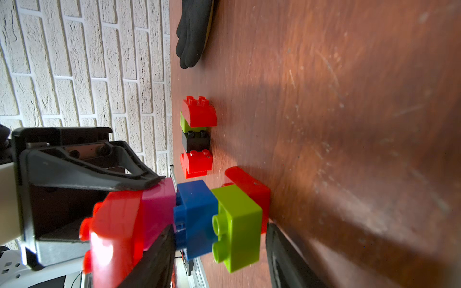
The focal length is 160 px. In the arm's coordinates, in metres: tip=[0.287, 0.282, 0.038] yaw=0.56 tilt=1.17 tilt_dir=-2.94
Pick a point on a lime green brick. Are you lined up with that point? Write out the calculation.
Lime green brick: pixel (237, 220)
Where the gripper would land if it went straight down: (223, 233)
Offset right in the image ≈ 0.012 m
Offset up in the image ≈ 0.013 m
Image right, in the arm's axes = (cos(yaw), sin(yaw)) = (cos(0.56), sin(0.56)) = (0.847, 0.531)
Image up, in the arm's axes = (-sin(yaw), cos(yaw)) = (-0.531, 0.847)
Move = offset right * image right + offset up * image up = 0.012 * (0.847, 0.531) + 0.013 * (-0.531, 0.847) = (0.003, 0.017) m
Goal = tip + move = (0.287, 0.282) + (0.003, 0.017) = (0.290, 0.299) m
Length of the move = sqrt(0.003^2 + 0.017^2) = 0.017 m
Lined up (within 0.02 m)? 0.017 < 0.02, so yes
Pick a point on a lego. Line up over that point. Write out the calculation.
Lego: pixel (196, 209)
Where the gripper would land if it went straight down: (223, 233)
Offset right in the image ≈ -0.003 m
Offset up in the image ≈ 0.015 m
Image right, in the arm's axes = (cos(yaw), sin(yaw)) = (cos(0.56), sin(0.56)) = (0.847, 0.531)
Image up, in the arm's axes = (-sin(yaw), cos(yaw)) = (-0.531, 0.847)
Move = offset right * image right + offset up * image up = -0.003 * (0.847, 0.531) + 0.015 * (-0.531, 0.847) = (-0.011, 0.011) m
Goal = tip + move = (0.287, 0.282) + (-0.011, 0.011) = (0.276, 0.293) m
Length of the move = sqrt((-0.011)^2 + 0.011^2) = 0.016 m
Lined up to begin with (within 0.02 m)? 0.016 < 0.02, so yes
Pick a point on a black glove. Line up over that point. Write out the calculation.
Black glove: pixel (192, 31)
Where the gripper would land if it went straight down: (223, 233)
Offset right in the image ≈ -0.105 m
Offset up in the image ≈ 0.149 m
Image right, in the arm's axes = (cos(yaw), sin(yaw)) = (cos(0.56), sin(0.56)) = (0.847, 0.531)
Image up, in the arm's axes = (-sin(yaw), cos(yaw)) = (-0.531, 0.847)
Move = offset right * image right + offset up * image up = -0.105 * (0.847, 0.531) + 0.149 * (-0.531, 0.847) = (-0.168, 0.070) m
Goal = tip + move = (0.287, 0.282) + (-0.168, 0.070) = (0.119, 0.352) m
Length of the move = sqrt((-0.168)^2 + 0.070^2) = 0.182 m
Lined up to begin with (within 0.02 m)? 0.182 >= 0.02, so no
